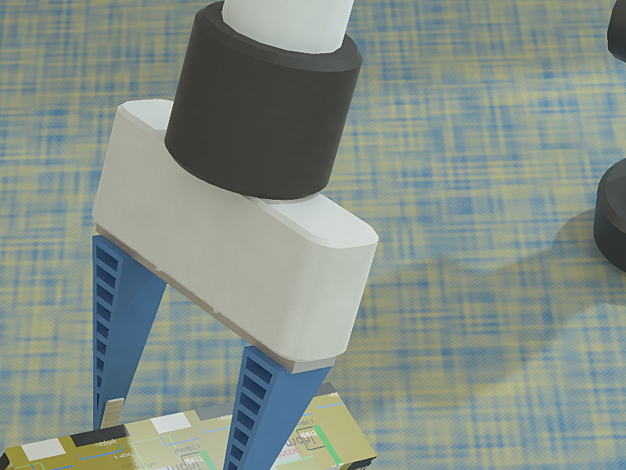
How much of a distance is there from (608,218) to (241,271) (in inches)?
16.66

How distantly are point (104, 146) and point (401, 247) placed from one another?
18.9cm

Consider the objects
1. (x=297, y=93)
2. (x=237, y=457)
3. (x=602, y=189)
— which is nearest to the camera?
(x=297, y=93)

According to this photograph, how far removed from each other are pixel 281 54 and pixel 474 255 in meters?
0.452

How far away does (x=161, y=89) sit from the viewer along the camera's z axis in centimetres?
130.2

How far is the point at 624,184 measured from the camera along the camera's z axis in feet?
3.889

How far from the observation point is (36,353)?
114.6 cm

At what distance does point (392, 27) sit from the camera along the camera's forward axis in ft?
4.407

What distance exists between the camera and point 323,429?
2.903 ft

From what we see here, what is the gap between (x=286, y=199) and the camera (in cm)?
78.7

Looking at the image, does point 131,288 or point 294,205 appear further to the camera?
point 131,288

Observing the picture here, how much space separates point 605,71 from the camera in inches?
51.59

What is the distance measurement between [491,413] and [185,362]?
16.1cm

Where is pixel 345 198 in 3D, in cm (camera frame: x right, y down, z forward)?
(1.8, -2.0, 123.1)

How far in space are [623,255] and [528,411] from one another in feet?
0.375

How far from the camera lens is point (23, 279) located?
1187 mm

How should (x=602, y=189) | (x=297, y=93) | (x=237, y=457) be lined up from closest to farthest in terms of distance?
1. (x=297, y=93)
2. (x=237, y=457)
3. (x=602, y=189)

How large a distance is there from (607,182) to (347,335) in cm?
42.6

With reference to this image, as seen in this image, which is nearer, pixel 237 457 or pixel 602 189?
pixel 237 457

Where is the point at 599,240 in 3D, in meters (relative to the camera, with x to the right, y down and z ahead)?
(0.155, 0.003, 1.191)

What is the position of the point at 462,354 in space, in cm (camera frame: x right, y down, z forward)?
(7.8, 6.2, 114.3)

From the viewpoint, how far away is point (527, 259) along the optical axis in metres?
1.194
